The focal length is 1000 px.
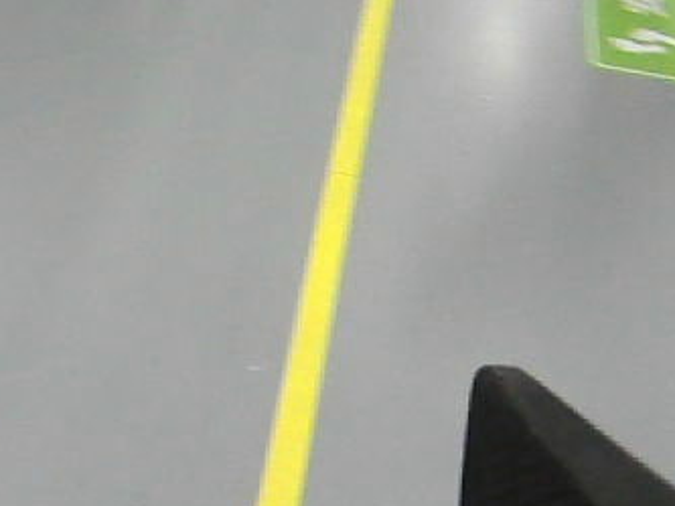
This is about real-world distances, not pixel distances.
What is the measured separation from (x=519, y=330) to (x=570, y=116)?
0.61m

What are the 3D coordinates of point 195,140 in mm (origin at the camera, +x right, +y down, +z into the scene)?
(-265, -211, 1856)

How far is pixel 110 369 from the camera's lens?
1476 millimetres

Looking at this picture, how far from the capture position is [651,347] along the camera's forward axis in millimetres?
1679

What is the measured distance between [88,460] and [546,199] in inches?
38.14

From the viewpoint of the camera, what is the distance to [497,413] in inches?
4.34

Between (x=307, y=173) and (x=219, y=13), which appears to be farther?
(x=219, y=13)

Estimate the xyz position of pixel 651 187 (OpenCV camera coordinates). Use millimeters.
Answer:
(583, -126, 1956)

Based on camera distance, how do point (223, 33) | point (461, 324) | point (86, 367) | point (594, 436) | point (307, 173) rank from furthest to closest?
point (223, 33)
point (307, 173)
point (461, 324)
point (86, 367)
point (594, 436)

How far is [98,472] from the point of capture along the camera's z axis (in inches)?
53.50

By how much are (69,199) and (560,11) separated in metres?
1.26

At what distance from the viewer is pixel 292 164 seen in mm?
1848

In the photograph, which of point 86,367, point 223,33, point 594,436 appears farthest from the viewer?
point 223,33

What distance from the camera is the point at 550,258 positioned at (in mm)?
1781

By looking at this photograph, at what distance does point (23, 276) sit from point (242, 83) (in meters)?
0.65

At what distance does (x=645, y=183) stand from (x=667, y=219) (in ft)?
0.32

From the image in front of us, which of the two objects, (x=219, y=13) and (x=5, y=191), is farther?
(x=219, y=13)

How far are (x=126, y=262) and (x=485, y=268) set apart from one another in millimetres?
605

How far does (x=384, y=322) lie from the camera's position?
1622mm

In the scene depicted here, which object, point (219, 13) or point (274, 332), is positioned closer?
point (274, 332)

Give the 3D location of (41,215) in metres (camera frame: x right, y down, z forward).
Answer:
(-0.503, -0.063, 1.665)

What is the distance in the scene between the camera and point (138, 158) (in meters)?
1.80

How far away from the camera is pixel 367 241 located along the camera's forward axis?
5.705 ft
